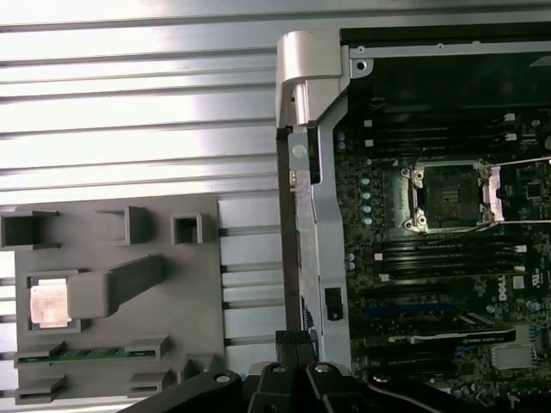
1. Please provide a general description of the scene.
An open computer chassis containing a dark motherboard occupies the right side, resting on a ribbed metallic surface. On the left is a grey fixture holding a small square component and a narrow green board. Black gripper parts are visible along the bottom edge.
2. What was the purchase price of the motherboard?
The purchase price of the motherboard cannot be determined from the photo.
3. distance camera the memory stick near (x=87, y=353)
I'd say 13.7 in.
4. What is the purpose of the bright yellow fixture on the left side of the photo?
The fixture on the left is grey rather than bright yellow, and it holds components.
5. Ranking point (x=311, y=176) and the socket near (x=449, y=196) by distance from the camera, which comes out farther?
The socket near (x=449, y=196) is farther.
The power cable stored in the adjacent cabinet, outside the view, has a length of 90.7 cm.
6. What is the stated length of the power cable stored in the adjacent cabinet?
90.7 cm
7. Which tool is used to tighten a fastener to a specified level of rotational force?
A torque wrench
